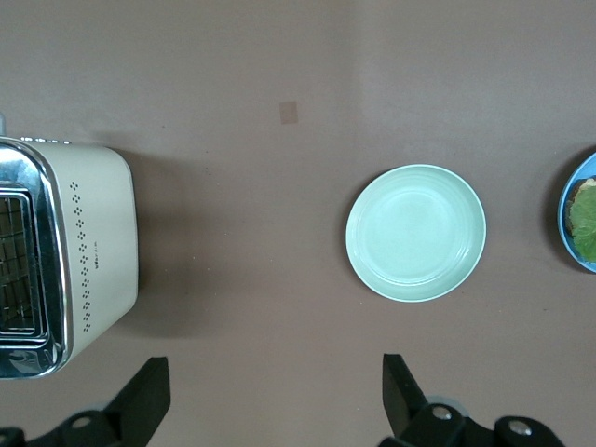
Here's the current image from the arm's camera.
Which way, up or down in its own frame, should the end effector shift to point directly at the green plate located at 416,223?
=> Up.
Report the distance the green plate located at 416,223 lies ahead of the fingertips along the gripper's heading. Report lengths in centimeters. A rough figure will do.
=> Roughly 36 cm.
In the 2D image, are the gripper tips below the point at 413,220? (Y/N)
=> Y.
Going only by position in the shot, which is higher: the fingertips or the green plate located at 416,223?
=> The green plate located at 416,223.
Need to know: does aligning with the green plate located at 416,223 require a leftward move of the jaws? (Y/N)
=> N.
